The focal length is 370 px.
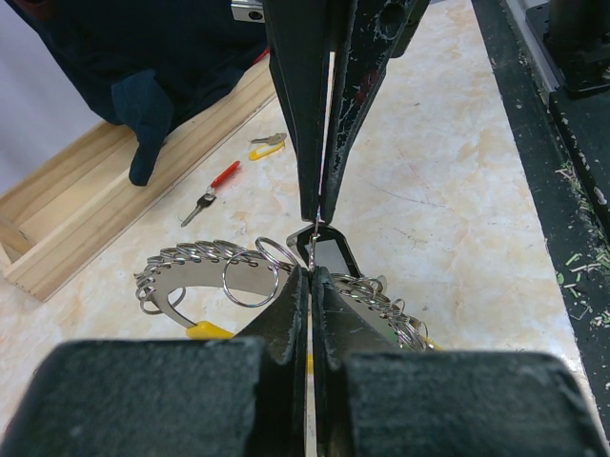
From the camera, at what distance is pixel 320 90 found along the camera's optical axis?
12.1cm

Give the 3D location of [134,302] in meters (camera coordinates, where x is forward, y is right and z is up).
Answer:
(0.372, -0.176, -0.074)

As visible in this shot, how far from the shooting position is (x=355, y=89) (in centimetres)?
11.9

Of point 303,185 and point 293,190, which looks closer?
point 303,185

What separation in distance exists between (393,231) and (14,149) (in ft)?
2.089

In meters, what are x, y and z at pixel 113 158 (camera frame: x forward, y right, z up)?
(0.614, -0.325, 0.117)

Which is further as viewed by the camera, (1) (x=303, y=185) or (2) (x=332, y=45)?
(1) (x=303, y=185)

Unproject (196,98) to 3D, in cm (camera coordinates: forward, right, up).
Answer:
(51.5, -15.7, 18.1)

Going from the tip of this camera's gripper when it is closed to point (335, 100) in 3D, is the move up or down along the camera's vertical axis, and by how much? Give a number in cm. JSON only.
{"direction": "up", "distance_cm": 6.1}

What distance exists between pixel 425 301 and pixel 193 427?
0.843 ft

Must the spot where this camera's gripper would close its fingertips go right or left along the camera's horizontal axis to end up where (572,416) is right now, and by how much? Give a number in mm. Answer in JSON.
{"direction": "right", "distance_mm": 20}

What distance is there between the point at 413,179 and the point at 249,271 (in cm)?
24.3

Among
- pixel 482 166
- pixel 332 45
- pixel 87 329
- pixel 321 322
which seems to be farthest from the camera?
pixel 87 329

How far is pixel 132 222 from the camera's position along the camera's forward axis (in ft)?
1.532

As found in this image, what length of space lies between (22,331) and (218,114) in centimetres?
34.5

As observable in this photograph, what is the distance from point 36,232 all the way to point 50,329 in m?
0.218

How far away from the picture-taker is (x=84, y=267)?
0.441 metres

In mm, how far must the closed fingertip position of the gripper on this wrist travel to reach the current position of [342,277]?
17

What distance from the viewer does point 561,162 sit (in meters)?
0.324

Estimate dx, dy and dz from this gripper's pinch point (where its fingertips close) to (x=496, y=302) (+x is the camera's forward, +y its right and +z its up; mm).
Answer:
(99, 124, -30)

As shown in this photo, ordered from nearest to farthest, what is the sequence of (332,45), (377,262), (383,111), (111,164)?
1. (332,45)
2. (377,262)
3. (383,111)
4. (111,164)

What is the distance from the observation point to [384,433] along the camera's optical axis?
0.096ft

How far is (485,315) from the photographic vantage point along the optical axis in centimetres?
24.5

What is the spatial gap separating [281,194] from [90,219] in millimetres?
227

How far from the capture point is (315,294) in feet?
0.379

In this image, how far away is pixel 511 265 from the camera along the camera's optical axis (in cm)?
26.2
